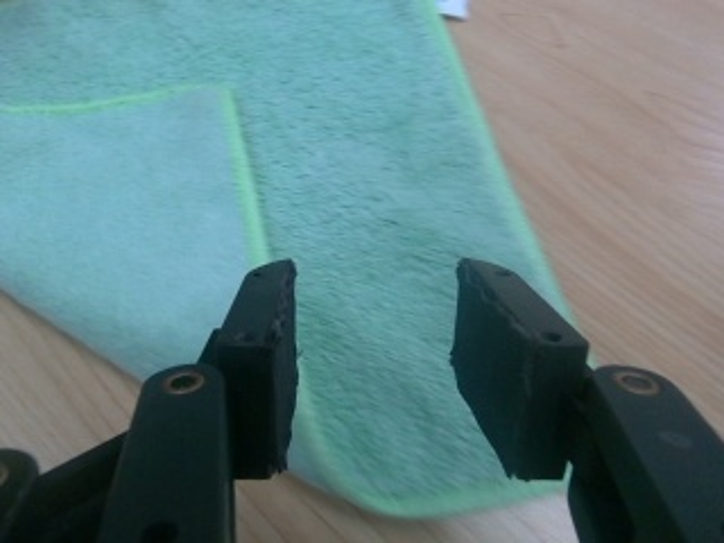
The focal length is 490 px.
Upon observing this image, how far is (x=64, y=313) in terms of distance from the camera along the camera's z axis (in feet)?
0.521

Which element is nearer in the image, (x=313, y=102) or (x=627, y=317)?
(x=627, y=317)

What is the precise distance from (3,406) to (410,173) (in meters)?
0.156

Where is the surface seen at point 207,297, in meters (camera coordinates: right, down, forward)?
(-0.052, 0.009, 0.161)

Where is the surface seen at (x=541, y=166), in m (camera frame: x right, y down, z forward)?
(0.066, -0.039, 0.185)

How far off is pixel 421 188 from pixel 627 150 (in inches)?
3.11

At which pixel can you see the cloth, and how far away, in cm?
(354, 145), 18.9 cm

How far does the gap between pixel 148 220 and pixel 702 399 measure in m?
0.188

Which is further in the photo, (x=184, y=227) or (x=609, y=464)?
(x=184, y=227)

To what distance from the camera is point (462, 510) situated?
13.5 cm

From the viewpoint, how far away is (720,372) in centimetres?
15.2

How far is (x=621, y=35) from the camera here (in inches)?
8.47

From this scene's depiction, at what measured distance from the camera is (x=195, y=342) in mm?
154

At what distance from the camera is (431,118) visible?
0.639 feet

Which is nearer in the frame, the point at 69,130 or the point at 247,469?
the point at 247,469

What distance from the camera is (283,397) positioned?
80 mm

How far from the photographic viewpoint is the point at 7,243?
17.1 cm

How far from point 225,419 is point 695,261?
0.550 ft
